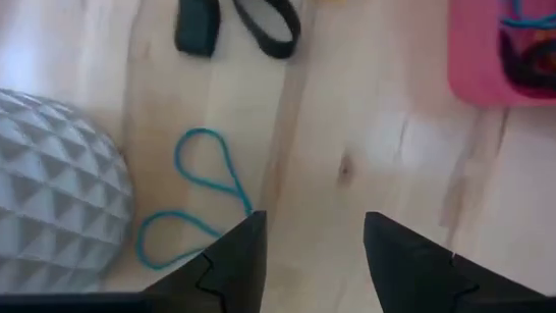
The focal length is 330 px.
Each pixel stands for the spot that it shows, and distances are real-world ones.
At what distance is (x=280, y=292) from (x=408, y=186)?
4.10 inches

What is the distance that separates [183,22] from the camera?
0.657 ft

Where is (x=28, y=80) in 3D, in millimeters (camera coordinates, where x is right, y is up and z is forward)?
(-167, 51, 225)

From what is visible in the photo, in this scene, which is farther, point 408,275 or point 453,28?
point 453,28

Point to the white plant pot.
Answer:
(30, 186)

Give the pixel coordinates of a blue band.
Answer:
(221,187)

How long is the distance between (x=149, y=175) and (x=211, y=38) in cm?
9.6

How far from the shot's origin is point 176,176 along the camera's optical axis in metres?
0.214

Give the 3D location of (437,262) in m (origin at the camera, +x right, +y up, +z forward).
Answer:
(0.034, -0.023, 0.068)

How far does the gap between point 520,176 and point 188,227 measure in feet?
0.672

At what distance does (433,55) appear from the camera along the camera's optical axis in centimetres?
19.2

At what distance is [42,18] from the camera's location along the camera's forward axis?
222 mm

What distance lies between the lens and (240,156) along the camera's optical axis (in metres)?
0.208

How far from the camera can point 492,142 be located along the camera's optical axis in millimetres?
189

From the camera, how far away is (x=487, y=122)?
18.9 centimetres

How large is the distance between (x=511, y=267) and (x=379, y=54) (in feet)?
0.491

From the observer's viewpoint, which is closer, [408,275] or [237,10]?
[408,275]

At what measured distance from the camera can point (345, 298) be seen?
202mm
